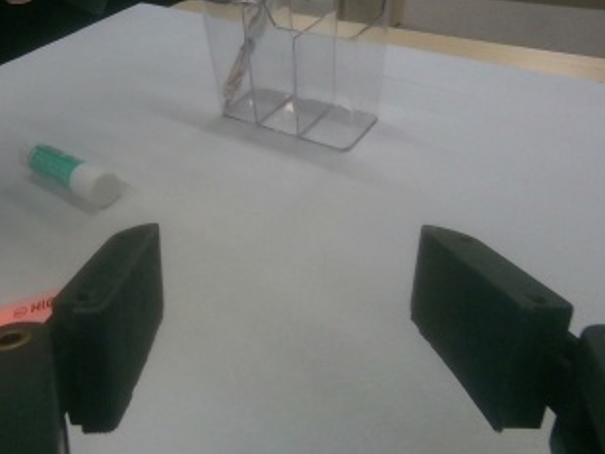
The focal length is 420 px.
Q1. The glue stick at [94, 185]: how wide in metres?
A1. 0.023 m.

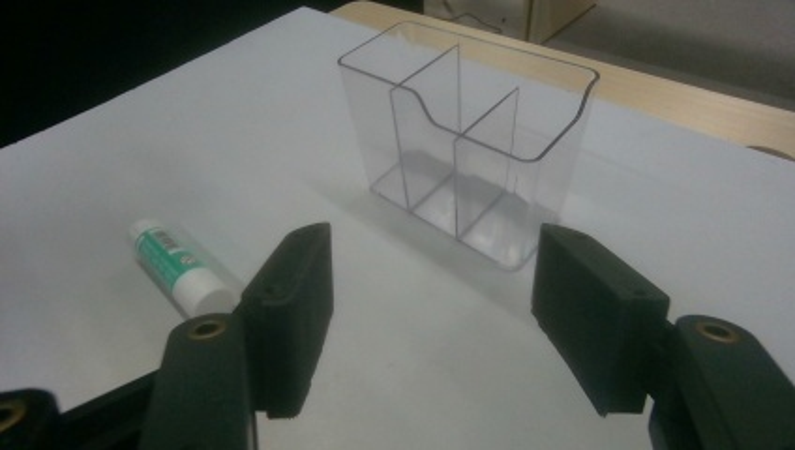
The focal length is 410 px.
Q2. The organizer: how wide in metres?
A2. 0.132 m.

